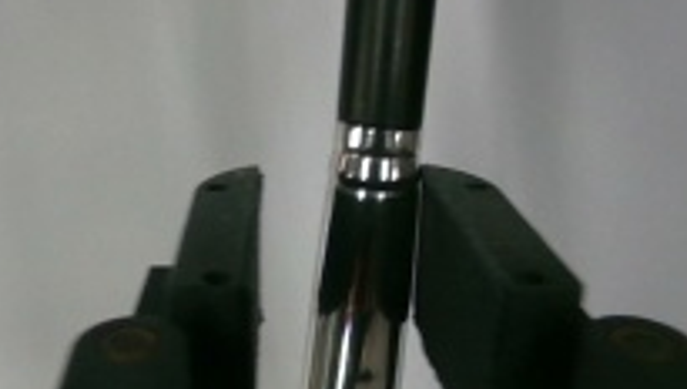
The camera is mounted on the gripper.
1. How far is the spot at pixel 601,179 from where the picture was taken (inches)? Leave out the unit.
7.2
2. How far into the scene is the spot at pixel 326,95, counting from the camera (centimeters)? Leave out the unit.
19.0
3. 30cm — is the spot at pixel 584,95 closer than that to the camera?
yes
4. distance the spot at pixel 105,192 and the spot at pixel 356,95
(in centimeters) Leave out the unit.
13.1
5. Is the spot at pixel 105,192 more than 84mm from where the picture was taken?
yes
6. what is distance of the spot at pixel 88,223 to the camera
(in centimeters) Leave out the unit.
20.3
